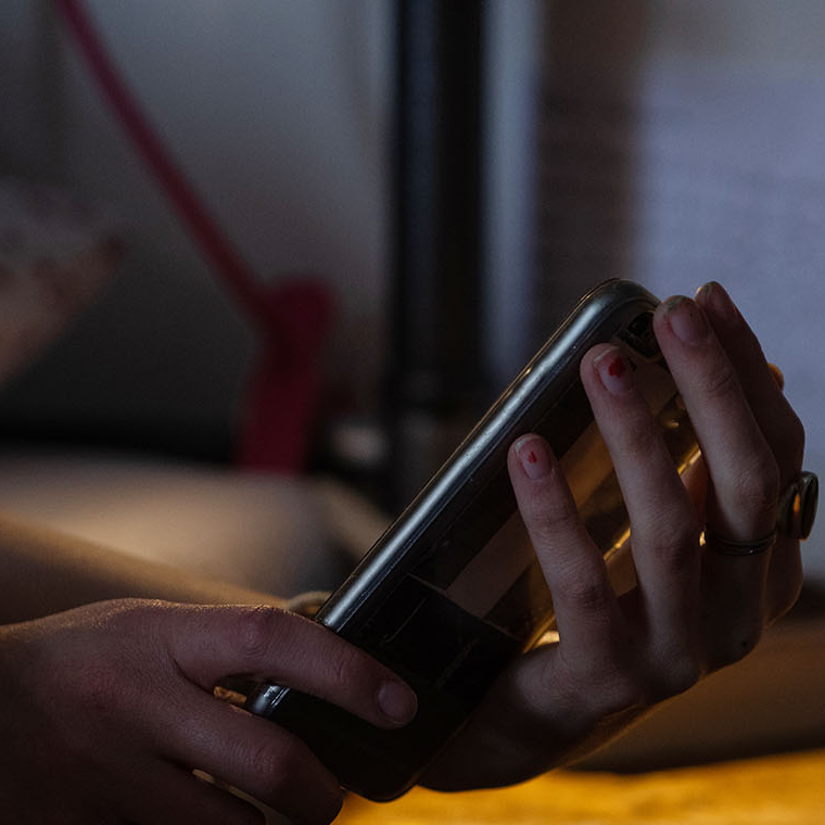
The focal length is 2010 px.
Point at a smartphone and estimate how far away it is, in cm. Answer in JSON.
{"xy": [481, 554], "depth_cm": 52.3}
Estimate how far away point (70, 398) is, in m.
1.15
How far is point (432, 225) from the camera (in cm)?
94.8
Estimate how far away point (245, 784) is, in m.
0.50
